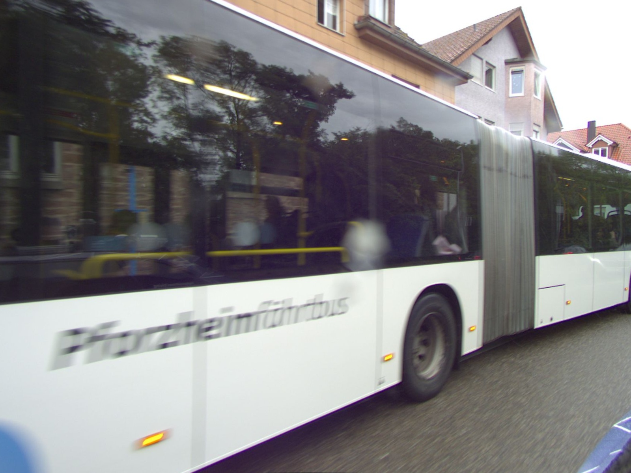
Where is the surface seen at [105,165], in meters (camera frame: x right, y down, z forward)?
(-2.13, -0.69, 3.94)

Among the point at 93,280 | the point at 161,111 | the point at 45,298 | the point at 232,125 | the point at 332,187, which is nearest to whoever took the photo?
the point at 93,280

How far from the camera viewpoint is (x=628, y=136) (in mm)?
37997

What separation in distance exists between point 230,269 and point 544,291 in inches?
162

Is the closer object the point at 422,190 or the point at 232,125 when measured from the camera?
the point at 232,125

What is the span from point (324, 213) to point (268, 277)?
3.41 feet

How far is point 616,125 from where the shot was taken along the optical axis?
132 ft

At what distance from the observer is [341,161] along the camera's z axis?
5.71m

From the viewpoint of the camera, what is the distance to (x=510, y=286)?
4.67 meters

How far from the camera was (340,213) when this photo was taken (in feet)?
19.7

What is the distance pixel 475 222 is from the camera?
4084 mm

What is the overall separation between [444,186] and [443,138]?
433mm

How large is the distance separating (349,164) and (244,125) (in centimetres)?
318

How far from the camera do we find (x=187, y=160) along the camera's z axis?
4.48 metres

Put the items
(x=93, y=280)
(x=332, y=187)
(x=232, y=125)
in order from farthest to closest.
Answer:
(x=332, y=187) > (x=232, y=125) > (x=93, y=280)

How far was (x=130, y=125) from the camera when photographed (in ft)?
12.2

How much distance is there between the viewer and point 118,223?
4051 millimetres

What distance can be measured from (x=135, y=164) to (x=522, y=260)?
4655 mm

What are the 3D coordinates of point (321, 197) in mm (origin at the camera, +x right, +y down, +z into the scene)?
(76, -458, 4789)

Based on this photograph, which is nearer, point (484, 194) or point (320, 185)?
point (484, 194)

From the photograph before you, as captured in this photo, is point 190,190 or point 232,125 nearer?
point 190,190

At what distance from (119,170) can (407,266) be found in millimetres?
2582

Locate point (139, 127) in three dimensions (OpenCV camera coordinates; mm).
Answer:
(-1711, -1021, 3773)
